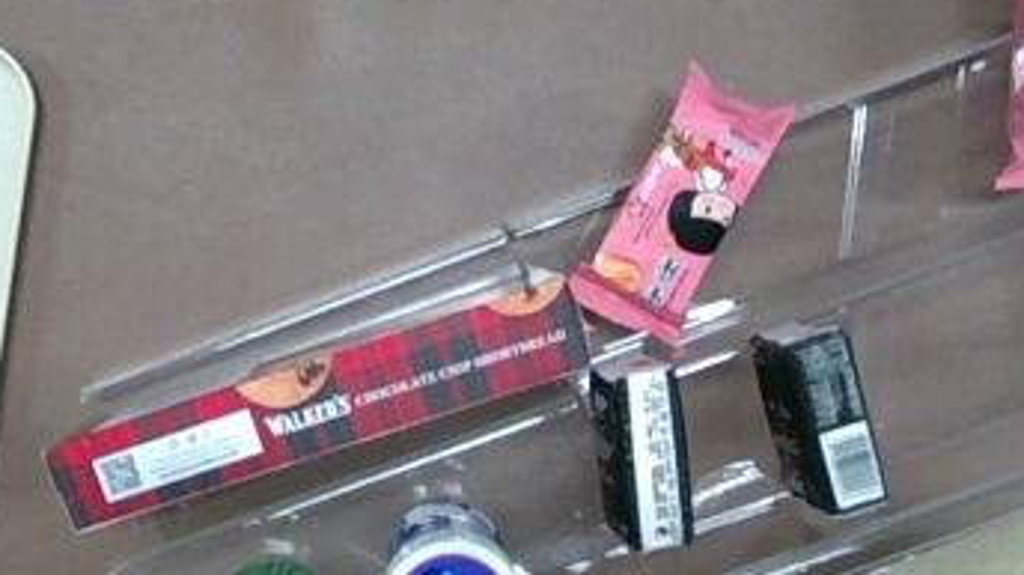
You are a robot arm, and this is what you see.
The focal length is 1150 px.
The real width of the small black carton seen at (x=635, y=391) is roughly 0.037 m.
Judging from the image, the small black carton seen at (x=635, y=391) is about 0.078 m long.
Judging by eye, the small black carton seen at (x=635, y=391) is 0.456 m from the camera.
